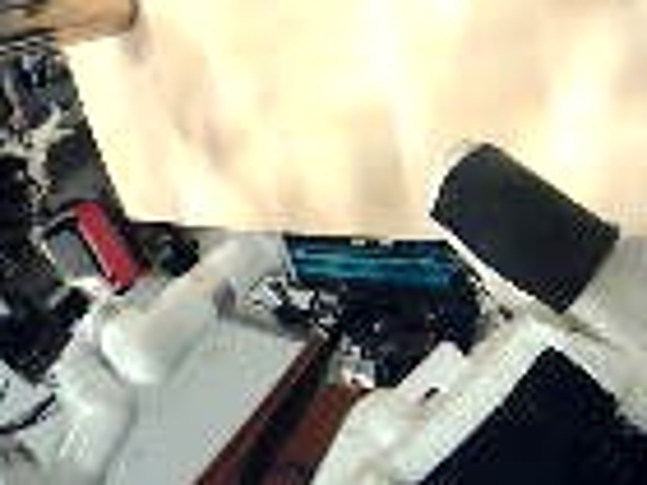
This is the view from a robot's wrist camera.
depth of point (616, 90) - 22.3 cm
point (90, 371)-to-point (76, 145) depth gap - 164.5 cm
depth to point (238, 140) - 48.8 cm
